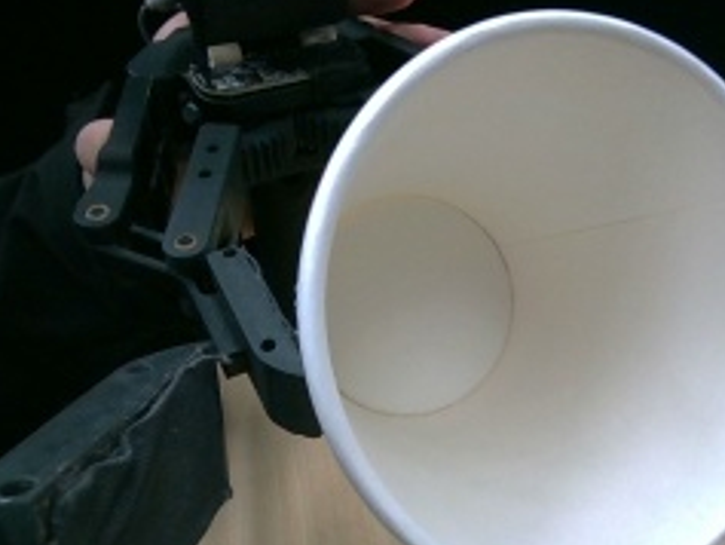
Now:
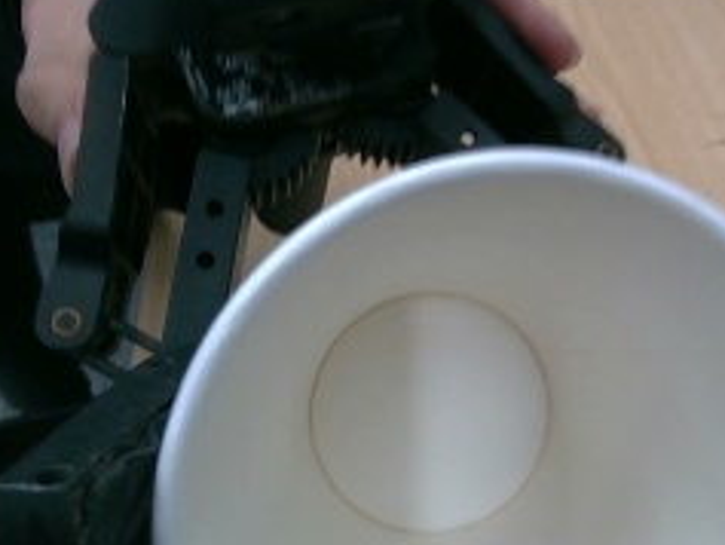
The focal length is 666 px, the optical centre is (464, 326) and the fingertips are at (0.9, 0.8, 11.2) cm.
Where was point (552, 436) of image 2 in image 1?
[515, 320]
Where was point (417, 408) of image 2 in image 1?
[403, 311]
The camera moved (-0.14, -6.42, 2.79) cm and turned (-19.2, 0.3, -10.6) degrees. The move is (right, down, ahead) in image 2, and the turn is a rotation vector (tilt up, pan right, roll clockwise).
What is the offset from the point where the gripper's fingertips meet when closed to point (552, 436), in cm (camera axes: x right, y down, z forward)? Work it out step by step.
In image 1: (515, 320)
Lens distortion: small
With the camera's turn undone = (515, 320) rotated by (19.2, -0.3, 10.6) degrees = (536, 99)
Shift in y = 99 - 436 = -337 px
Pixels from centre = 99 - 326 = -227 px
Depth = (focal length * move down - pixels from centre * move ahead) / shift = (666 * (-6.42) - (-227) * 2.79) / (-337) = (-4275.72 - (-633.33)) / (-337) = -3642.39 / (-337) = 10.8 cm
Right of the camera = (x - centre x) * depth / focal length = (552 - 464) * 10.8 / 666 = 1.4 cm
Down from the camera = (y - centre y) * depth / focal length = (436 - 326) * 10.8 / 666 = 1.8 cm
Offset = (right, down, depth) - fingertips = (1.4, 1.8, 10.8) - (0.9, 0.8, 11.2) = (0.5, 1.0, -0.4) cm
Between the fingers? yes
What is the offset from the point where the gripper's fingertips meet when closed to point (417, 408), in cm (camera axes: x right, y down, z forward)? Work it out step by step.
In image 1: (403, 311)
Lens distortion: small
With the camera's turn undone = (403, 311) rotated by (19.2, -0.3, 10.6) degrees = (421, 66)
Shift in y = 66 - 408 = -342 px
Pixels from centre = 66 - 326 = -260 px
Depth = (focal length * move down - pixels from centre * move ahead) / shift = (666 * (-6.42) - (-260) * 2.79) / (-342) = (-4275.72 - (-725.4)) / (-342) = -3550.32 / (-342) = 10.4 cm
Right of the camera = (x - centre x) * depth / focal length = (417 - 464) * 10.4 / 666 = -0.7 cm
Down from the camera = (y - centre y) * depth / focal length = (408 - 326) * 10.4 / 666 = 1.3 cm
Offset = (right, down, depth) - fingertips = (-0.7, 1.3, 10.4) - (0.9, 0.8, 11.2) = (-1.6, 0.5, -0.8) cm
Between the fingers? yes
